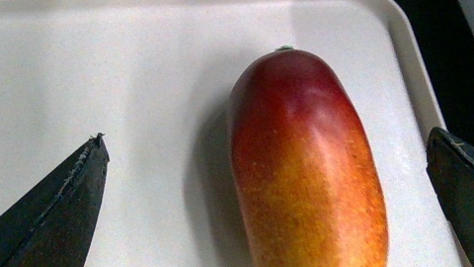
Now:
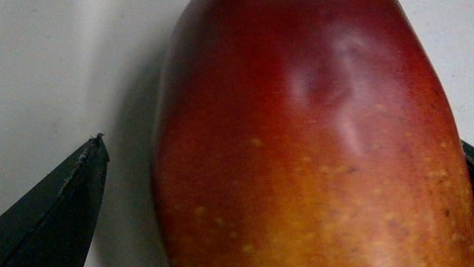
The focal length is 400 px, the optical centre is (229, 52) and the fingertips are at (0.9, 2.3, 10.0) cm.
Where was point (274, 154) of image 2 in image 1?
[282, 135]
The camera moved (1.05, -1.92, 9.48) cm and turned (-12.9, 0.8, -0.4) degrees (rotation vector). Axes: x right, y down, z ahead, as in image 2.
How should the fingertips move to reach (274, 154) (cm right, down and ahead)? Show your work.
Same point in image 1: (282, 135)
Lens distortion: small
Without the rotation = (282, 135) rotated by (12.9, -0.8, 0.4) degrees = (275, 44)
Parallax in y = 44 - 154 = -110 px
Pixels from centre = 44 - 52 = -8 px
Depth = (focal length * move down - pixels from centre * move ahead) / parallax = (400 * (-1.92) - (-8) * 9.48) / (-110) = (-768 - (-75.84)) / (-110) = -692.16 / (-110) = 6.3 cm
Right of the camera = (x - centre x) * depth / focal length = (274 - 229) * 6.3 / 400 = 0.7 cm
Down from the camera = (y - centre y) * depth / focal length = (154 - 52) * 6.3 / 400 = 1.6 cm
From the fingertips = (right, down, depth) - fingertips = (0.7, 1.6, 6.3) - (0.9, 2.3, 10.0) = (-0.2, -0.7, -3.7) cm
Is that point where the fingertips would close? no
